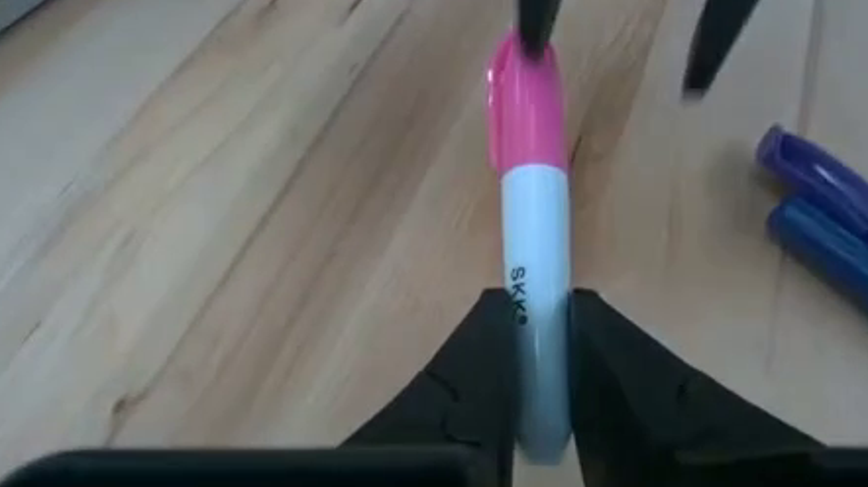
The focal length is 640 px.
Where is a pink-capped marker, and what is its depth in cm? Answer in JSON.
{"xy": [527, 91], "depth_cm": 11.6}
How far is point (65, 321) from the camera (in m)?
0.145
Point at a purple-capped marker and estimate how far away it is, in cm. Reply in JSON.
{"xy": [863, 209], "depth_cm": 14.2}
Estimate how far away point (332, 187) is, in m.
0.165
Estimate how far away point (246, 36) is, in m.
0.200
